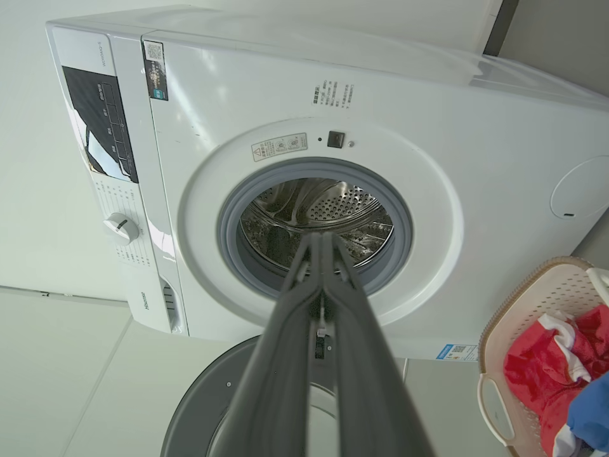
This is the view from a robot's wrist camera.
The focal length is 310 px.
Measured in 3D, the distance from the spot at 604,317 to the spot at 172,385 is 1368 mm.
A string stretched from the spot at 206,113 to the spot at 210,324 would measure 459 mm.
From the viewpoint of this photo, the spot at 172,385 is 1264 mm away.
The distance between the camera and the spot at 206,113 comes out to 401 mm.
Between the spot at 210,324 and the spot at 422,245, the greater distance from the camera belongs to the spot at 210,324.
Comparing the spot at 21,94 with the spot at 604,317, the object at greater depth is the spot at 21,94.
